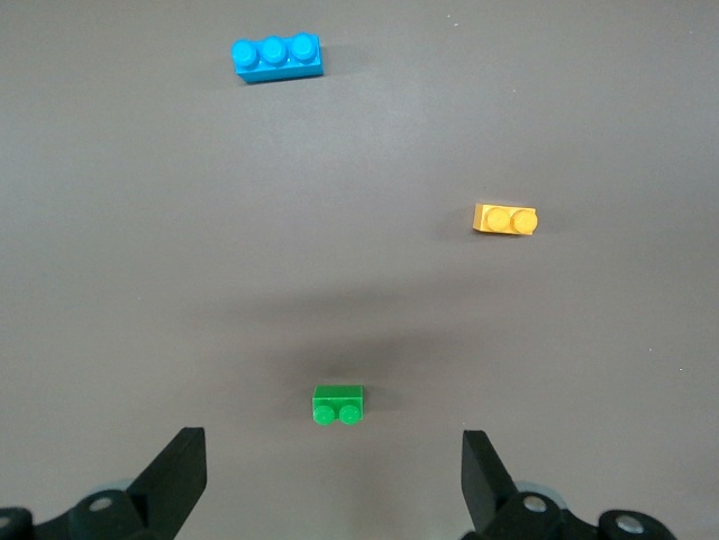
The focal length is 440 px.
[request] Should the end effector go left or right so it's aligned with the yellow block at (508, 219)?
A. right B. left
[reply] A
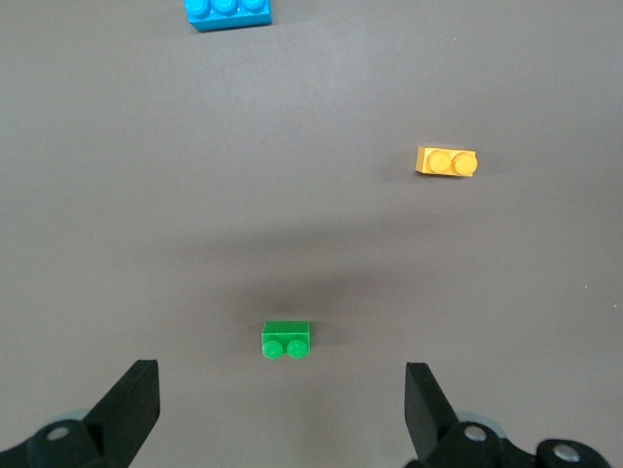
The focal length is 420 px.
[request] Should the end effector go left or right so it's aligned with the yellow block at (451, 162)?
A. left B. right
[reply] B
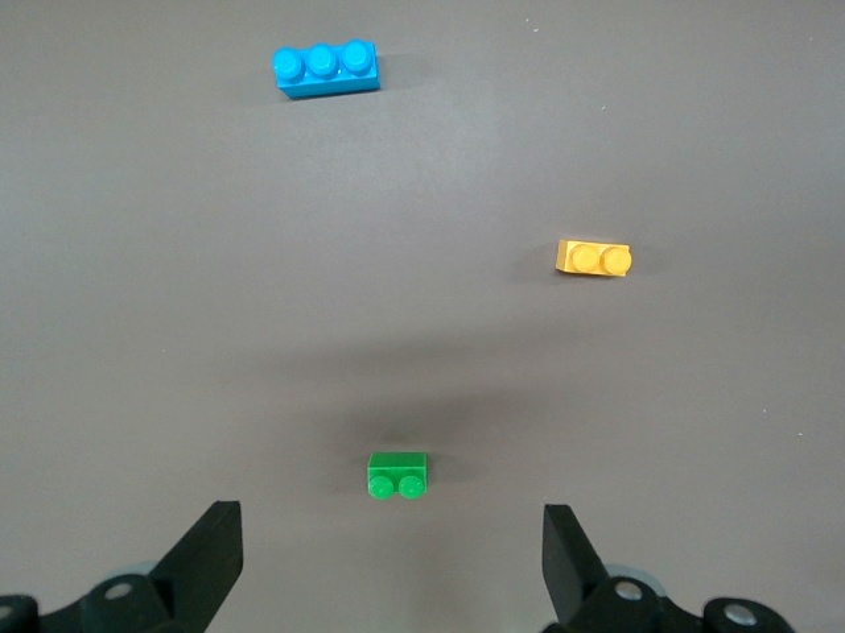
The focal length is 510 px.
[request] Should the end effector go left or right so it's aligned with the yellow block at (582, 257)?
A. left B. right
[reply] B
